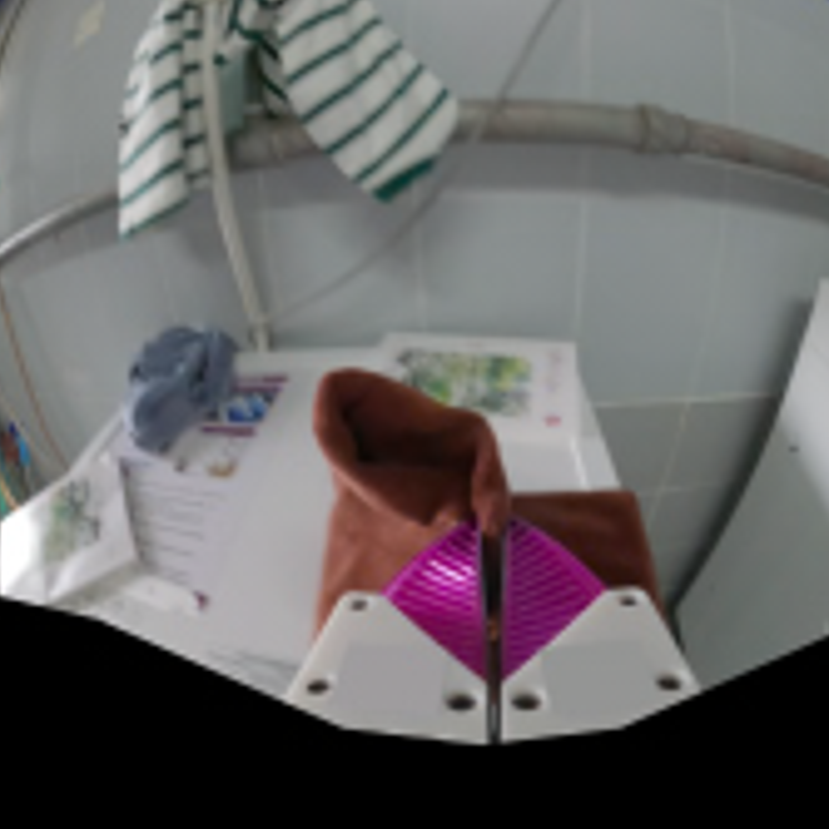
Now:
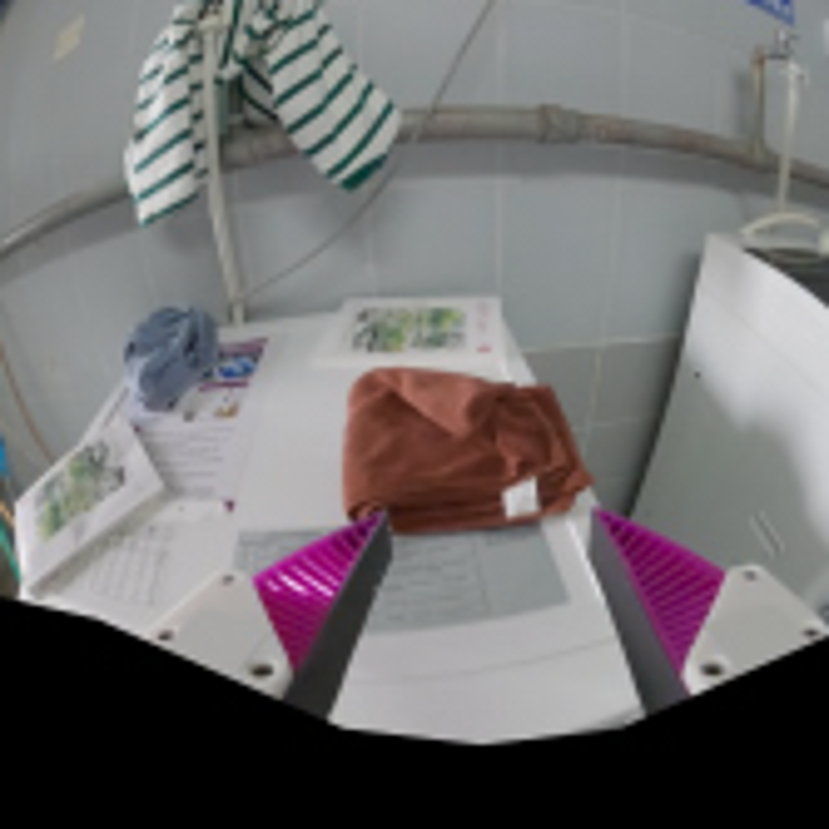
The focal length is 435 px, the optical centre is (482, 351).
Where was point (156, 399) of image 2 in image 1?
[149, 439]
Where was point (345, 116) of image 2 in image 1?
[380, 104]
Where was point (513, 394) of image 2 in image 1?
[588, 510]
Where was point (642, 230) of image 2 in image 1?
[747, 269]
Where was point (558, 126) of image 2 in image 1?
[660, 132]
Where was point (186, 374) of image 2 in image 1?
[187, 411]
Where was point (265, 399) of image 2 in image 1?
[267, 461]
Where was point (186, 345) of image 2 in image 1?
[193, 374]
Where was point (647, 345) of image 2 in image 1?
[739, 403]
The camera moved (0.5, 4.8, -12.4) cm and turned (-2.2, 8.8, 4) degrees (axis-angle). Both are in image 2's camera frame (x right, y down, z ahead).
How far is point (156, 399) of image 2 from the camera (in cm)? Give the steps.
In image 1: (149, 439)
Lens distortion: too large to triangulate
Estimated depth ≈ 42.3 cm
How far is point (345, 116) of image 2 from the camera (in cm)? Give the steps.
In image 1: (380, 104)
Lens distortion: too large to triangulate
Estimated depth ≈ 40.6 cm
